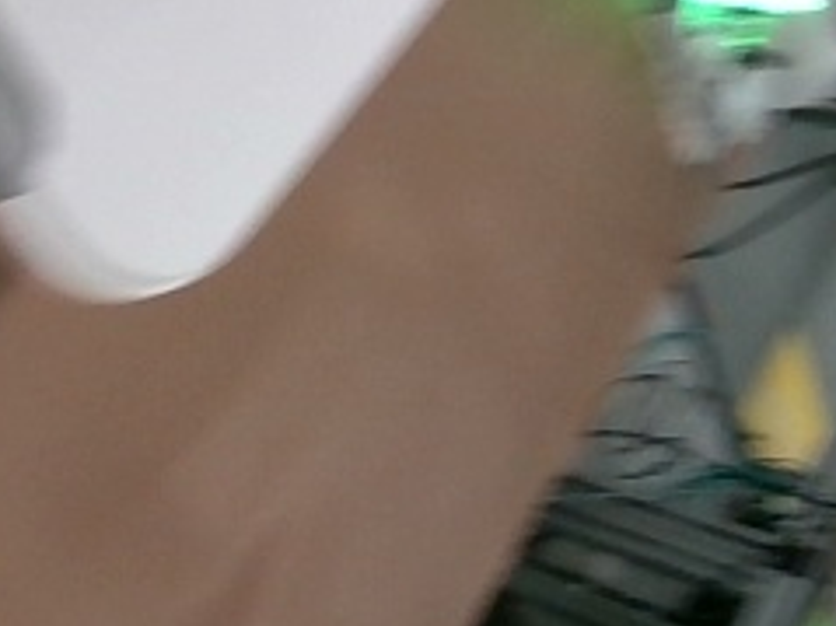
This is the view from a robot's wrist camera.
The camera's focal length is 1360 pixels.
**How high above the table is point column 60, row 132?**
About 15.3 centimetres

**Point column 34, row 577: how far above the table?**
About 0.0 centimetres

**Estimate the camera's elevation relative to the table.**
About 48.5 centimetres

